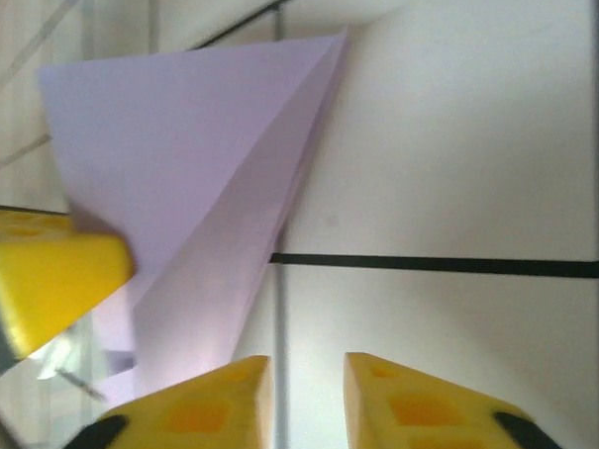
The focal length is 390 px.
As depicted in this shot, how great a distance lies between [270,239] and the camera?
0.151 m

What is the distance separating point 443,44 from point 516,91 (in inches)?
1.00

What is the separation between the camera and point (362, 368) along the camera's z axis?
80mm

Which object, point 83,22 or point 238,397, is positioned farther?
point 83,22

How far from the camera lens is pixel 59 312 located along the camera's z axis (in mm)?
114

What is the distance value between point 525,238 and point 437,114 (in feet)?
0.134

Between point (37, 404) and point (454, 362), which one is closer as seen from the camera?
point (454, 362)

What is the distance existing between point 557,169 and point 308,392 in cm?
10.4

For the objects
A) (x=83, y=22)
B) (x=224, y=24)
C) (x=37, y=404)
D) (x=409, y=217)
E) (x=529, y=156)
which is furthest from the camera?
(x=37, y=404)

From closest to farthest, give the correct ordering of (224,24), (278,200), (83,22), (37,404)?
(278,200) → (224,24) → (83,22) → (37,404)

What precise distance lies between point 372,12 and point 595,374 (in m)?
0.115

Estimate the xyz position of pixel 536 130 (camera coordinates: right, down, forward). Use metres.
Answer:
(0.057, -0.023, 0.093)

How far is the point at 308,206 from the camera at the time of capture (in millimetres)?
141

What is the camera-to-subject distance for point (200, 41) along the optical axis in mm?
188

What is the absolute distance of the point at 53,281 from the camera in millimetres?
113

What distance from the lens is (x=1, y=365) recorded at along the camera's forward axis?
0.108m

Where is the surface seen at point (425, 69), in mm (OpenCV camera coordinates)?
(36, -44, 112)

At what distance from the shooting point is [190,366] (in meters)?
0.166

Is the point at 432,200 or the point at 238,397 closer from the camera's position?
the point at 238,397

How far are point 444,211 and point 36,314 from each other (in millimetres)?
118

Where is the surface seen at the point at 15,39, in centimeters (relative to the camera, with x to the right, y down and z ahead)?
(-31.5, -20.6, 43.3)

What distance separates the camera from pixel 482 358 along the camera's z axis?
10.0cm

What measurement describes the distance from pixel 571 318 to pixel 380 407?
0.177 feet
